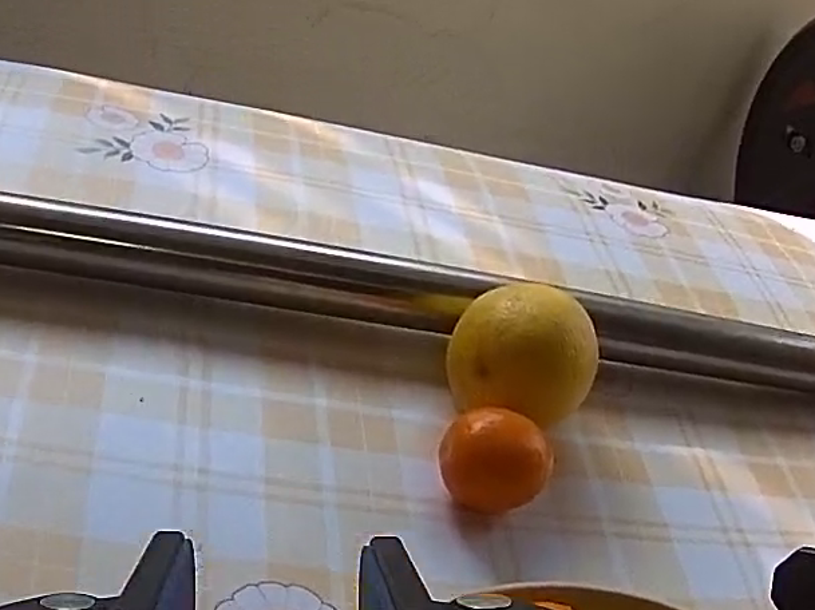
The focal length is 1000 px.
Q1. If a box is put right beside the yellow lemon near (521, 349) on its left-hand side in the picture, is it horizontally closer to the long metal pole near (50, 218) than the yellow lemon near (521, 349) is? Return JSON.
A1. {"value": "yes"}

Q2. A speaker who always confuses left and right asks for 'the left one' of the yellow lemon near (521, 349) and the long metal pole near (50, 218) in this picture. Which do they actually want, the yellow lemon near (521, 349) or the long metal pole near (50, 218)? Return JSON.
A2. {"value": "the yellow lemon"}

